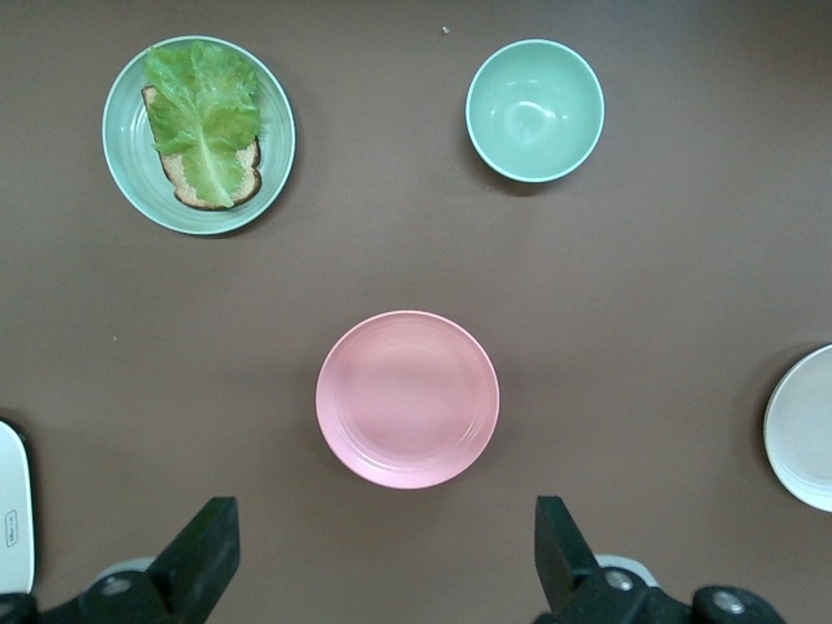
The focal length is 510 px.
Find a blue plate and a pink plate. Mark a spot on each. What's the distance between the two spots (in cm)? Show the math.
Blue plate: at (131, 156), depth ≈ 52.4 cm
Pink plate: at (408, 393), depth ≈ 56.4 cm
Gap across the image ≈ 38.5 cm
Depth gap = 56.4 - 52.4 = 4.0 cm
Distance = sqrt(gap across the image^2 + depth gap^2) = sqrt(38.5^2 + 4.0^2) = 38.7 cm
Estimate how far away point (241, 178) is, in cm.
51.6
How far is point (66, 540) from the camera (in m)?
0.584
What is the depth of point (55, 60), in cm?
52.4
